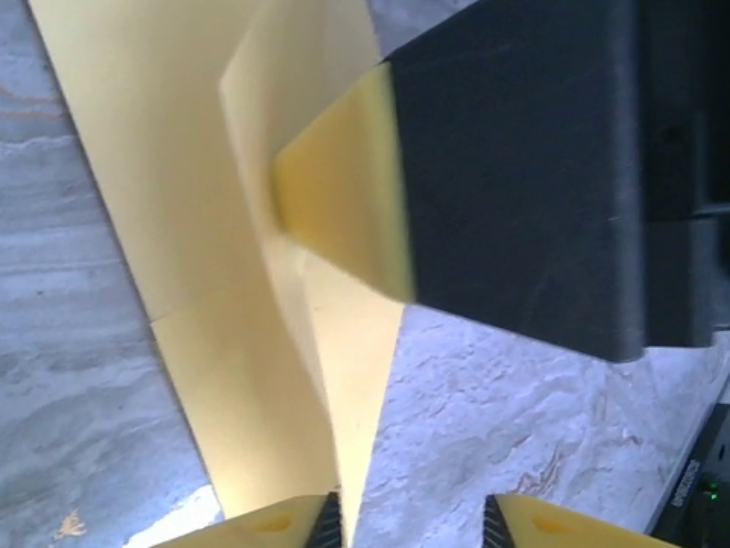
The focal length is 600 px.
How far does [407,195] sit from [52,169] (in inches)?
2.71

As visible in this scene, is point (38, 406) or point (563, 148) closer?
point (563, 148)

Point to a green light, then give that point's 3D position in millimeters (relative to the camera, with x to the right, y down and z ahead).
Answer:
(714,495), at (197, 125, 316)

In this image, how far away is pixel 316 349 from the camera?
0.502 ft

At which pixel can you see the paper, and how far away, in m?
(199,120), 0.136 m

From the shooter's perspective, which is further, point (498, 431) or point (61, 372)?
point (498, 431)

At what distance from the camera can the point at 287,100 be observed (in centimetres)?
15.4

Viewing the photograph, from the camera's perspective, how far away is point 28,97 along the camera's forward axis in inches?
4.43

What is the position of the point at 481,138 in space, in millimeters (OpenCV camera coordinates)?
(17, -19, 85)

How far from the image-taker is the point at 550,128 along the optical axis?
3.22 inches

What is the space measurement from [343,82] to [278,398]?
8.8 cm

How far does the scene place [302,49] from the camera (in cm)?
16.0

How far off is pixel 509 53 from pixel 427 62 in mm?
11

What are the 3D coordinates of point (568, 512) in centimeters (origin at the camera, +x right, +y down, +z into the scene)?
(2.8, 3.3, 7.8)

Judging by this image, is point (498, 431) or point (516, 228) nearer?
point (516, 228)

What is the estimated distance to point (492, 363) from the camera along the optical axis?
0.207m

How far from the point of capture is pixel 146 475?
0.393 feet

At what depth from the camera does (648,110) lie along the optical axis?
8.7 centimetres

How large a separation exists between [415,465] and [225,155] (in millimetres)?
102
